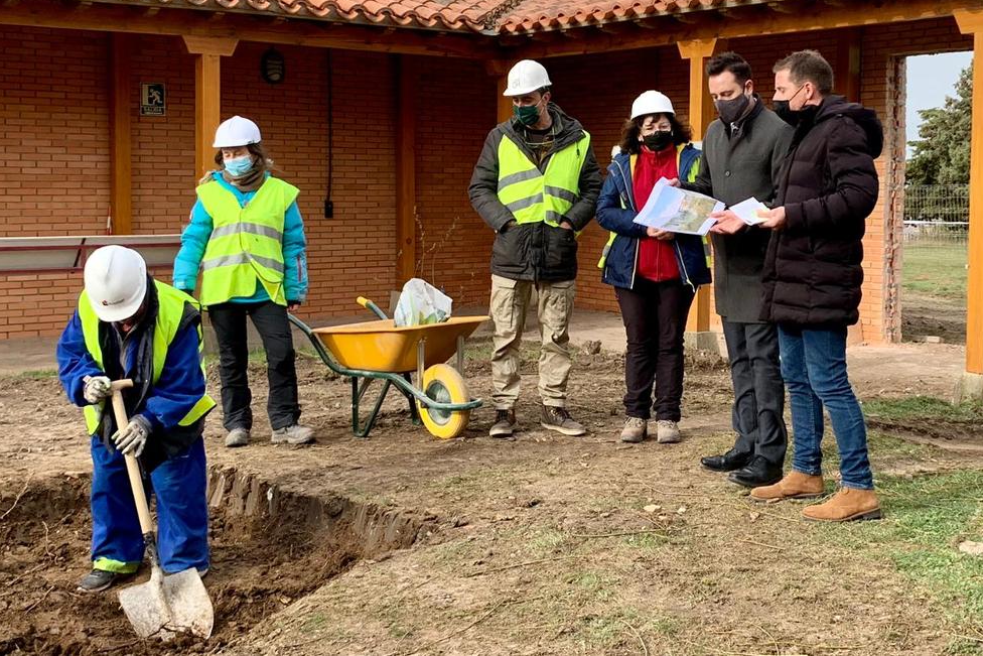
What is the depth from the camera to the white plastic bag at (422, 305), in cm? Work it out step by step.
Opposite edges: (394, 308), (452, 308)
Actual size across the line of sight ≈ 32.9 cm
Size in pixels = 452 - 394 = 58 px
Focal length ≈ 1200 px
Distance = focal length * actual size / size in pixels = 1200 * 32.9 / 58 = 680.7 cm
